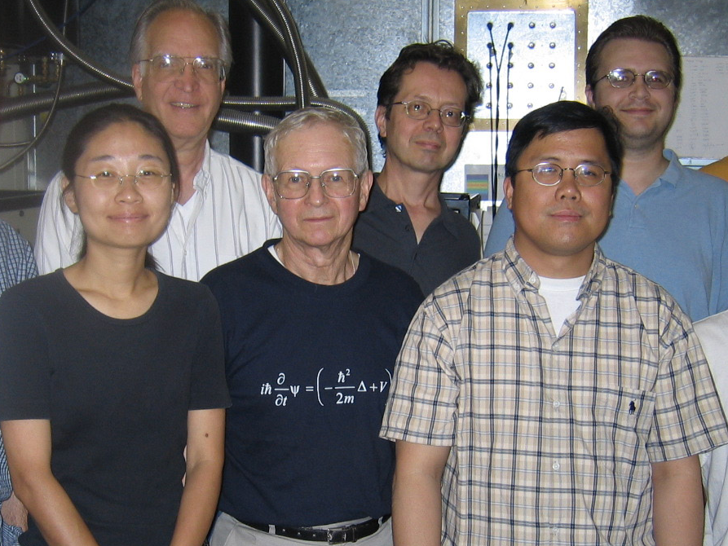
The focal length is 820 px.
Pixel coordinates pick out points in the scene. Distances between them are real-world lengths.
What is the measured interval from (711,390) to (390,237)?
891 mm

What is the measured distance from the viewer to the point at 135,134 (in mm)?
1555

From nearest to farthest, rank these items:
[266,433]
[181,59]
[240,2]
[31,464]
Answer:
[31,464]
[266,433]
[181,59]
[240,2]

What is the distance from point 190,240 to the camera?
6.73 ft

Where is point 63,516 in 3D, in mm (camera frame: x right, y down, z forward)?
(-518, 420, 1370)

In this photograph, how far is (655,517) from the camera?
1620mm

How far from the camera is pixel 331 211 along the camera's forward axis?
1678 mm

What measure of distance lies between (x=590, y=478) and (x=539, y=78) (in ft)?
7.39

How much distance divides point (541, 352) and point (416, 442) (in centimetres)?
29

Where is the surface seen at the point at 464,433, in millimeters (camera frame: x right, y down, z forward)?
(190, 306, 1561)

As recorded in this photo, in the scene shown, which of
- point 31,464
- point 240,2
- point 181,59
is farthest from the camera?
point 240,2

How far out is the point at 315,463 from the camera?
5.31 feet

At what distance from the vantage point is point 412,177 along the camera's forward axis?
2.24 m

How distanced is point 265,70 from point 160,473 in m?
2.08

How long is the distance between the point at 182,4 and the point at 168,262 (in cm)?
66

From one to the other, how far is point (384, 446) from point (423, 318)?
0.29m

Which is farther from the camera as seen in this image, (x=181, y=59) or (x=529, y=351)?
(x=181, y=59)

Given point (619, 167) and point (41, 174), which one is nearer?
point (619, 167)

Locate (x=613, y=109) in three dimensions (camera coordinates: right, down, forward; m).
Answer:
(0.62, -0.41, 2.13)

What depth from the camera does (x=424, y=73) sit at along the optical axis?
2.23 m

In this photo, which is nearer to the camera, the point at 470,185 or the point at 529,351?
the point at 529,351

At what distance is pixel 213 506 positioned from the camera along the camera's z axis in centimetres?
153

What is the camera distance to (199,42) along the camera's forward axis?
6.82 feet
